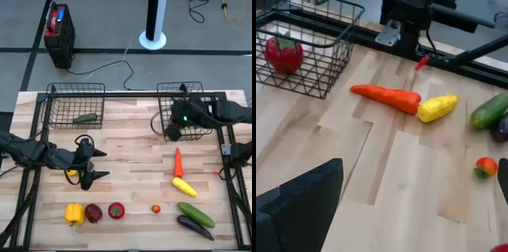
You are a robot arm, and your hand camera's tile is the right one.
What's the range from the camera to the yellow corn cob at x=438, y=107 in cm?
Approx. 43.1 centimeters

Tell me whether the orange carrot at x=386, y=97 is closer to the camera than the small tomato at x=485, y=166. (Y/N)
N

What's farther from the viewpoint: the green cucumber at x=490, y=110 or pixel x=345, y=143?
The green cucumber at x=490, y=110

